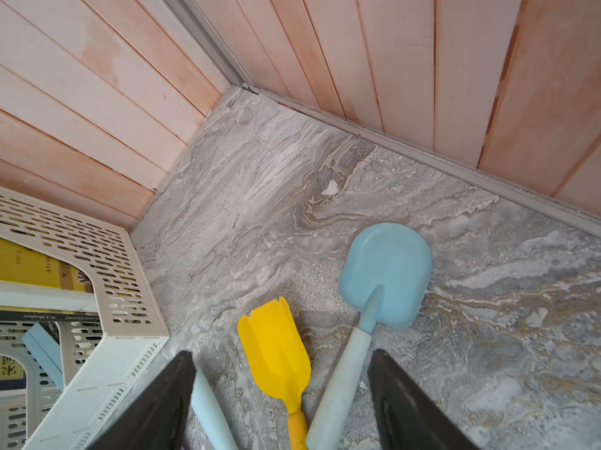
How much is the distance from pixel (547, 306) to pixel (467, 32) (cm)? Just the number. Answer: 19.4
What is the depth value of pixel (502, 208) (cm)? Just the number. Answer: 23.3
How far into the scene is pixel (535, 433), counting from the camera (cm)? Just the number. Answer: 18.4
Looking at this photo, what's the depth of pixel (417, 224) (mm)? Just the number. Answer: 261
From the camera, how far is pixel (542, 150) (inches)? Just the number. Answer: 8.7
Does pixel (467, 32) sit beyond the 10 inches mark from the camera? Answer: no
